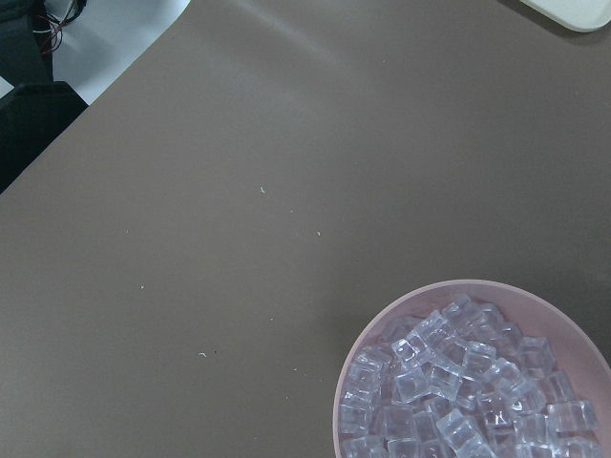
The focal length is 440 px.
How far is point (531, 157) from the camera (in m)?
0.449
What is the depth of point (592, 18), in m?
0.484
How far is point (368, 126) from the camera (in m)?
0.459
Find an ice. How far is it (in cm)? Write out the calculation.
Pixel: (574, 415)
Edges: (572, 401), (574, 430)
Size in pixels = √((574 − 572)² + (430 − 401)²) = 29 px
Real size ≈ 2.1 cm
Depth = focal length × real size / size in pixels = 440 × 2.1 / 29 = 31.9 cm
